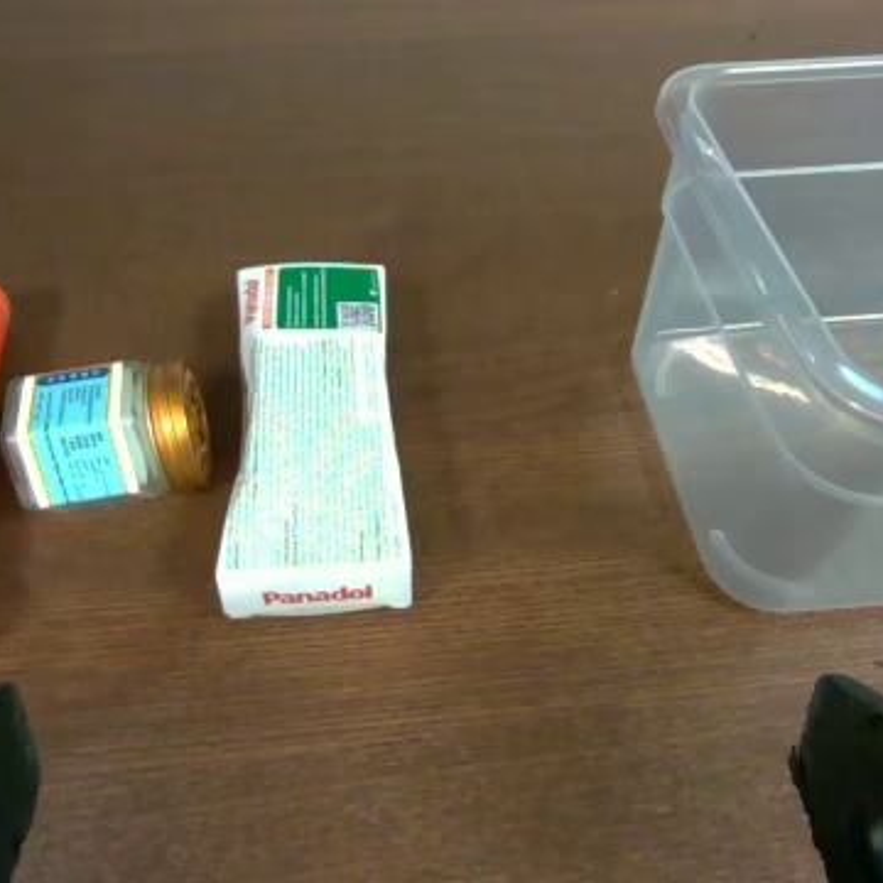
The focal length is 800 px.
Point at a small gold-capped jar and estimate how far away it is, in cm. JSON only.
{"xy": [104, 420], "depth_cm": 22.0}
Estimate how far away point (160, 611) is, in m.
0.227
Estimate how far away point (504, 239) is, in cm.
33.2
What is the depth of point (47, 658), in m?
0.218
